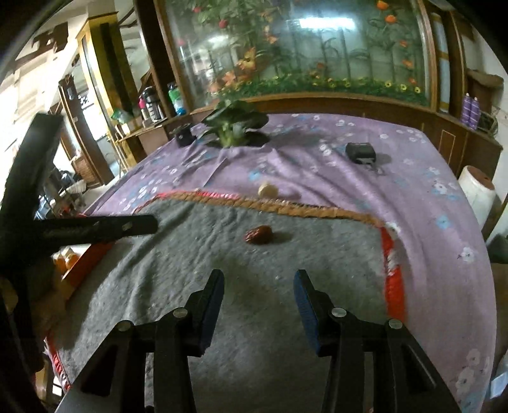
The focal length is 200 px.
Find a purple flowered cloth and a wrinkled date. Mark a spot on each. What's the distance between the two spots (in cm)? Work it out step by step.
Purple flowered cloth: at (413, 192), depth ≈ 21.9 cm
Wrinkled date: at (262, 234), depth ≈ 20.9 cm
Gap across the image ≈ 23.6 cm
Depth gap = 21.9 − 20.9 = 1.0 cm
Straight-line distance = √(gap across the image² + depth gap²) = √(23.6² + 1.0²) = 23.6 cm
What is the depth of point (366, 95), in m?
0.859
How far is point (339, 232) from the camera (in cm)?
19.6
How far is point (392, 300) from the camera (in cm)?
13.1
